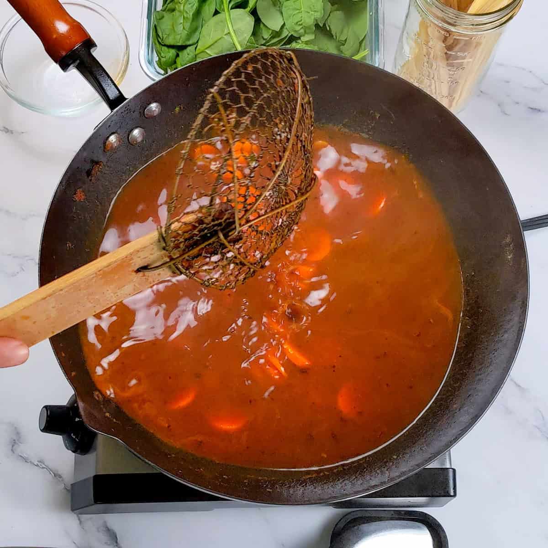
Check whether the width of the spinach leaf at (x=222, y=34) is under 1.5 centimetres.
No
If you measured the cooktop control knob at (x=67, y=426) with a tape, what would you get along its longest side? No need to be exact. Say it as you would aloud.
Four centimetres
